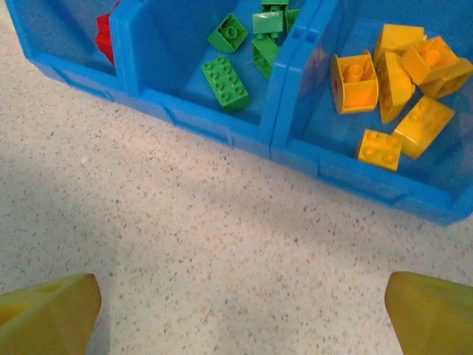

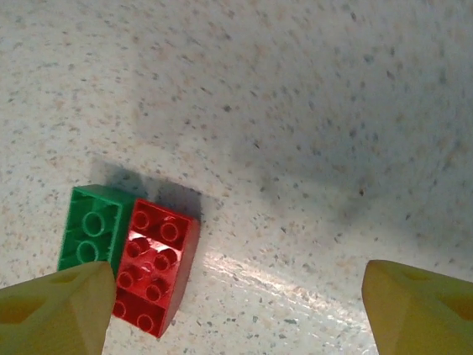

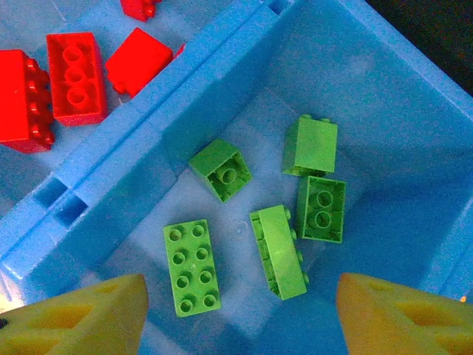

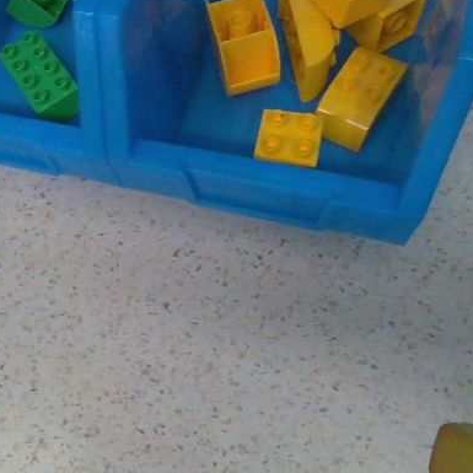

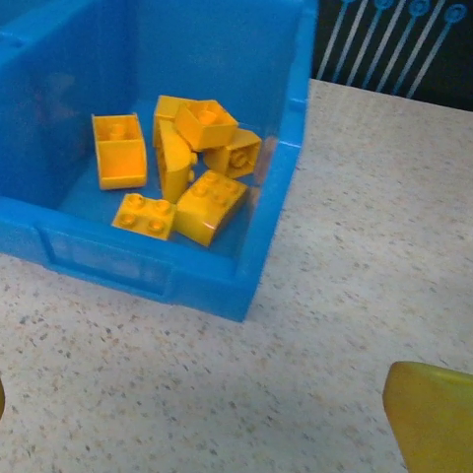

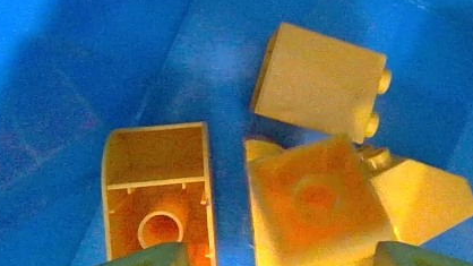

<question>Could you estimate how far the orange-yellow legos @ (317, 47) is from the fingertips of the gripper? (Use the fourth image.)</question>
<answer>My estimate: 0.251 meters.</answer>
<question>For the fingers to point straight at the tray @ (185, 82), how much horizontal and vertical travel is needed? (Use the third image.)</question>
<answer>Slide 0.025 meters to the left and 0.054 meters up.</answer>
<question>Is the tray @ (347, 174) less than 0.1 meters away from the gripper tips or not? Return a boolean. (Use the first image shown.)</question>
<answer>false</answer>
